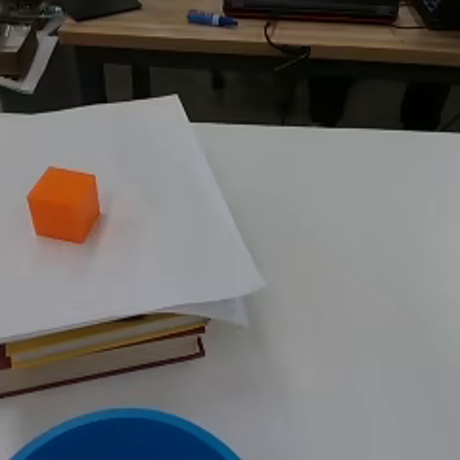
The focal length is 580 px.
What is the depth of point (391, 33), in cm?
119.0
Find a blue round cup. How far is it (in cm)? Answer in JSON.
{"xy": [123, 436], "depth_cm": 36.1}
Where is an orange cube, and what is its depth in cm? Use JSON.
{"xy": [64, 204], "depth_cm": 43.5}
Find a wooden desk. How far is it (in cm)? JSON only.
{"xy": [255, 33], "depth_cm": 121.1}
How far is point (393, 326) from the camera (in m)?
0.543
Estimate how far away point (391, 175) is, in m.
0.713
